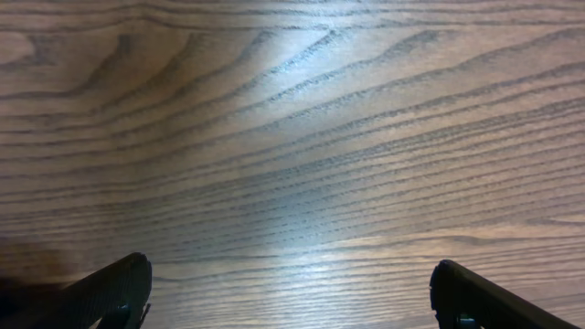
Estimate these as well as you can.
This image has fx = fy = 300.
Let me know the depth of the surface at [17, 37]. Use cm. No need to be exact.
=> Estimated at 12 cm.
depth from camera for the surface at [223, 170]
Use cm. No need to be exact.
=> That's 16 cm.
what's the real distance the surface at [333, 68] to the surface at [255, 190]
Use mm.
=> Close to 76 mm.
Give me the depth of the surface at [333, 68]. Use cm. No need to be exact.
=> Somewhere near 15 cm.
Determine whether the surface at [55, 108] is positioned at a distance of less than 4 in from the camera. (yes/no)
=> no
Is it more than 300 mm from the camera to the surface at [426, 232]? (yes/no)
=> no
